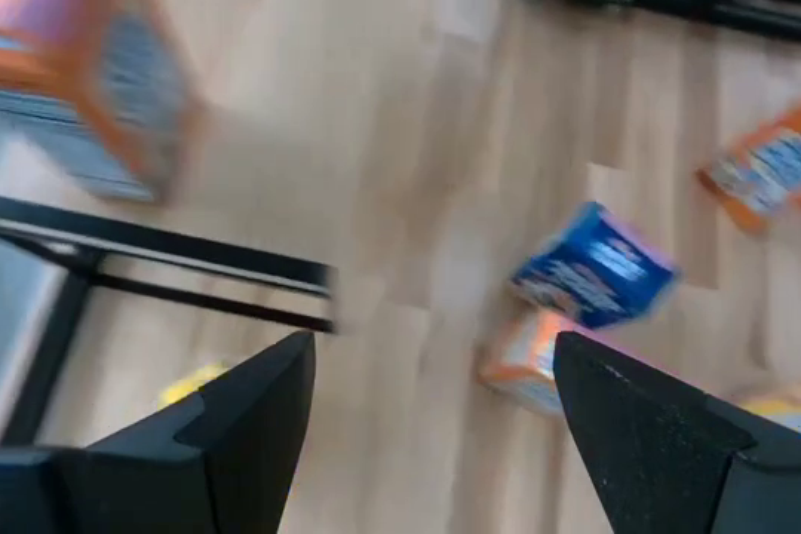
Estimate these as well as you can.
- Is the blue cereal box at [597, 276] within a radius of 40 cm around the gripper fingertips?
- Yep.
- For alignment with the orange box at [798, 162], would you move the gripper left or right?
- right
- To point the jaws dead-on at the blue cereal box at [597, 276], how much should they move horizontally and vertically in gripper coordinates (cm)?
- It's 12.0 cm right and 5.5 cm down.
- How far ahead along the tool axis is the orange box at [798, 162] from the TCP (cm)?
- Still 29.7 cm.
